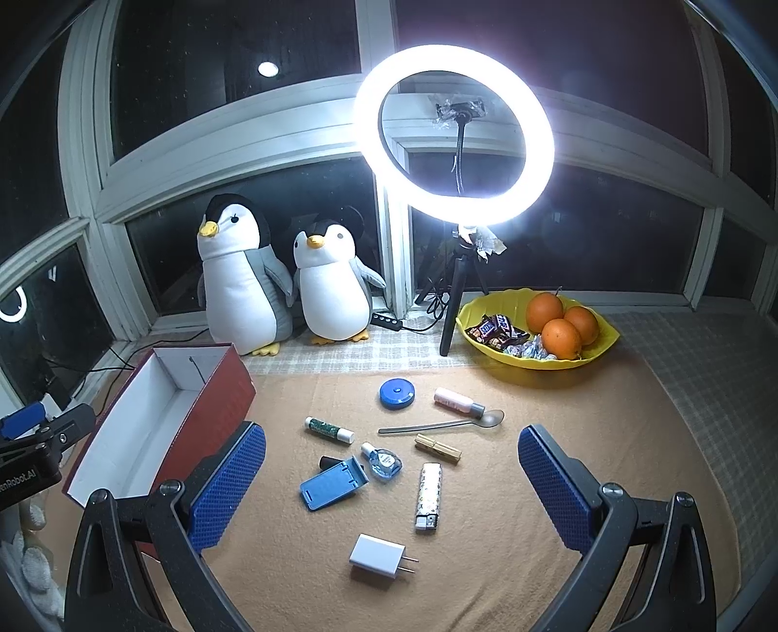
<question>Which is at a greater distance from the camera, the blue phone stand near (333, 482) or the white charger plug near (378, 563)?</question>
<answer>Between the white charger plug near (378, 563) and the blue phone stand near (333, 482), the one that lies farther from the camera is the blue phone stand.</answer>
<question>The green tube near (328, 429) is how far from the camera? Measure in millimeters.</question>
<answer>Along the camera's viewing axis, the green tube near (328, 429) is 367 mm out.</answer>
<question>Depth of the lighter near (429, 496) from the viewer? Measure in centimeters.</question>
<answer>The range from the camera to the lighter near (429, 496) is 29.0 cm.</answer>
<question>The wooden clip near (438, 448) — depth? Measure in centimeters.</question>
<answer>Along the camera's viewing axis, the wooden clip near (438, 448) is 33.6 cm out.</answer>
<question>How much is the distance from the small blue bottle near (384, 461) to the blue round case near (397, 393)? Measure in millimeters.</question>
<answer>The distance of the small blue bottle near (384, 461) from the blue round case near (397, 393) is about 113 mm.</answer>
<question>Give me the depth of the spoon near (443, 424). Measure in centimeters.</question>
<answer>From the viewpoint of this photo, the spoon near (443, 424) is 37.7 cm away.</answer>
